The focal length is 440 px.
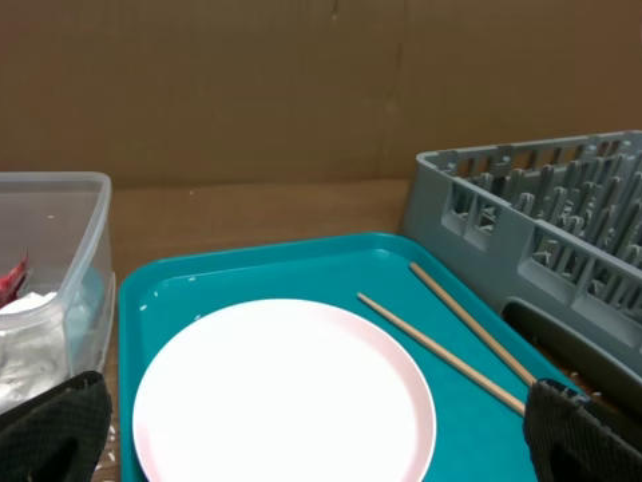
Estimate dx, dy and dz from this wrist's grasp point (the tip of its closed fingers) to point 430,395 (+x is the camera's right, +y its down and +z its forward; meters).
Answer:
(0.073, 0.067, 0.189)

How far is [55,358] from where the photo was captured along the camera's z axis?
0.226 m

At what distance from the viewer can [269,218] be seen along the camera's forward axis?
0.534 m

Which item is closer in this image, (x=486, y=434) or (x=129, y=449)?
(x=129, y=449)

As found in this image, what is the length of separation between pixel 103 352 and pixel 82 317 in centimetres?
7.1

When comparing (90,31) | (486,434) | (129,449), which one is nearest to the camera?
(129,449)

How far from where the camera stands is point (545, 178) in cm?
57.5

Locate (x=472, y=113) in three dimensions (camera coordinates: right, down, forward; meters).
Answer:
(0.232, -0.195, 0.662)

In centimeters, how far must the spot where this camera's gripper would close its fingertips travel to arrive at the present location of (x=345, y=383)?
22.7

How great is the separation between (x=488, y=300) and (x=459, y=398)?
0.121 meters

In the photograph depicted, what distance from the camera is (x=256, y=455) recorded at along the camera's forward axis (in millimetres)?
256

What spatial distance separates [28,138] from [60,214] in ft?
0.812

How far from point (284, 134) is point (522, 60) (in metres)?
0.371

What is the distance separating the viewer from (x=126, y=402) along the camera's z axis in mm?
274

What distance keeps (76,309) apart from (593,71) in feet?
2.556

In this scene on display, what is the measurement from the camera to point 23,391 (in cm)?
24.5

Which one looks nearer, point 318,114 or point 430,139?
point 318,114

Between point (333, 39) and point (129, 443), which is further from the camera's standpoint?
point (333, 39)

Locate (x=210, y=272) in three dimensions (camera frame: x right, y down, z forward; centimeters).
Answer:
(-10.6, 3.0, 41.7)

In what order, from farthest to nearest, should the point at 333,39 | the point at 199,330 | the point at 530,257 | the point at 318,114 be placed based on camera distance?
the point at 318,114, the point at 333,39, the point at 530,257, the point at 199,330

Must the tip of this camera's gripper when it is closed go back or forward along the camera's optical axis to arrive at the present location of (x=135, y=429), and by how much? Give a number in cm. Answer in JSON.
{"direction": "forward", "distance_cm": 14.8}

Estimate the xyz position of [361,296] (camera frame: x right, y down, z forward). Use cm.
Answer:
(3.7, 5.1, 40.0)

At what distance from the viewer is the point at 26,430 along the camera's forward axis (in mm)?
69

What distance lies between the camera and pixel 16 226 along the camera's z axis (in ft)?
1.128

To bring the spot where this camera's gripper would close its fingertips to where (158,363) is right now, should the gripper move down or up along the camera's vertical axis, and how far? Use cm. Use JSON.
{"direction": "down", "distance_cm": 4.7}

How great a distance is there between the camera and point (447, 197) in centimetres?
43.4
